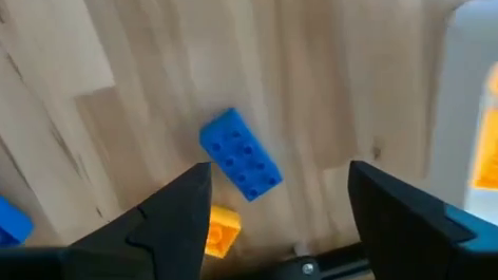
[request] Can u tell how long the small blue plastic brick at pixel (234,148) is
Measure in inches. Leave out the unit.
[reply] 2.7
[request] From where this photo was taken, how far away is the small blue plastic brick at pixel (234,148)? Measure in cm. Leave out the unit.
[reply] 24.7
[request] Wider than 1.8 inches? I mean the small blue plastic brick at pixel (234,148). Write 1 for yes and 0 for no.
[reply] 0
